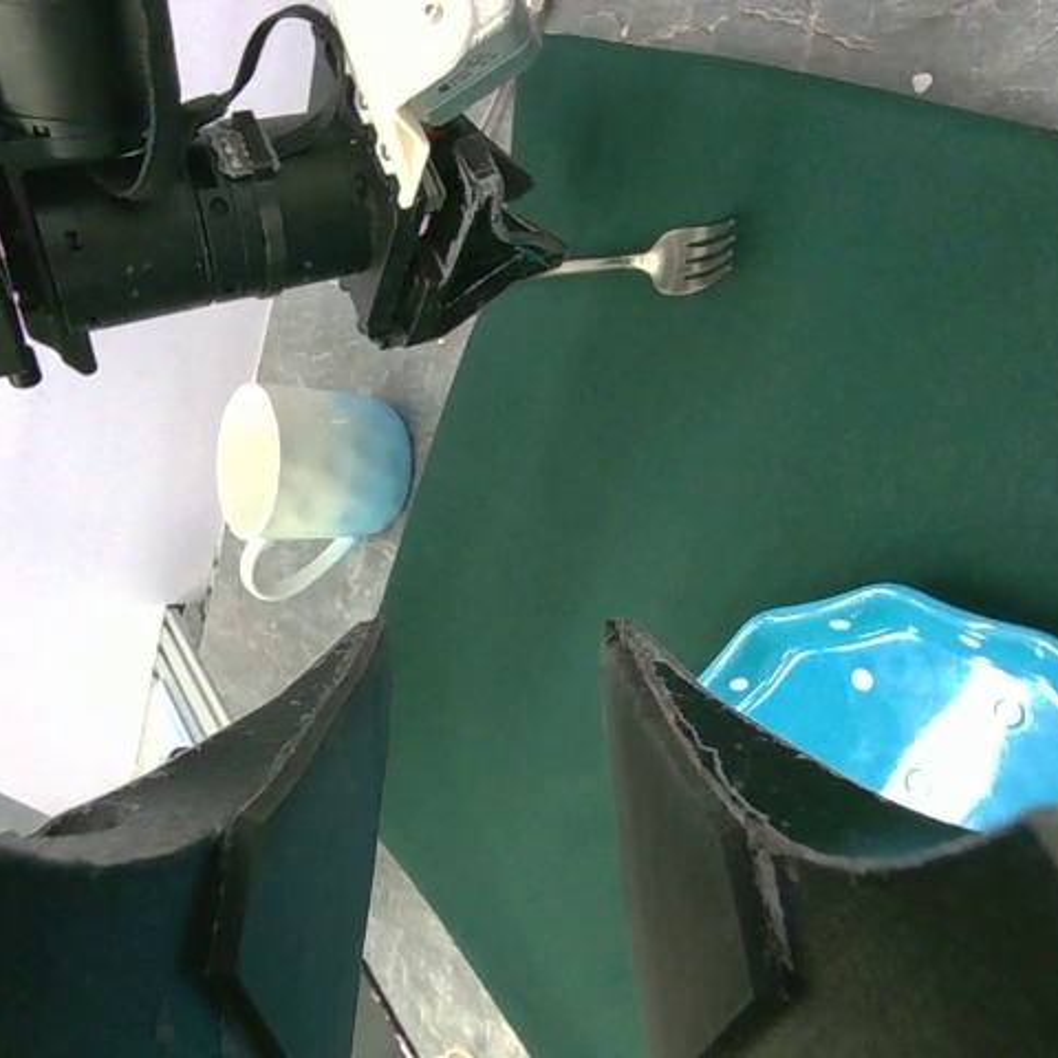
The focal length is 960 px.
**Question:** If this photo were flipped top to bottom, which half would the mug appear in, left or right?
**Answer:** left

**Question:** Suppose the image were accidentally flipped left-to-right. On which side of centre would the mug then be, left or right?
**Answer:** right

